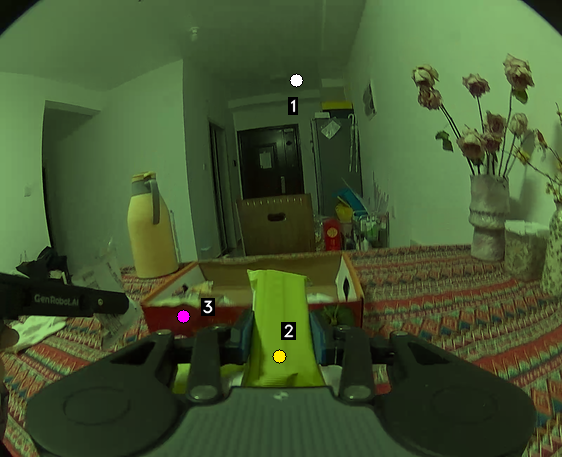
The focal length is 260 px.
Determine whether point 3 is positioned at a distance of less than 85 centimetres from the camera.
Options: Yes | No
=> Yes
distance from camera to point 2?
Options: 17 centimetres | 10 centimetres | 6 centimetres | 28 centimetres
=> 10 centimetres
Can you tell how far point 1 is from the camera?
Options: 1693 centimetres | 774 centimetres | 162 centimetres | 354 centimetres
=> 354 centimetres
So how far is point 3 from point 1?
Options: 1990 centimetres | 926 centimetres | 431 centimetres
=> 431 centimetres
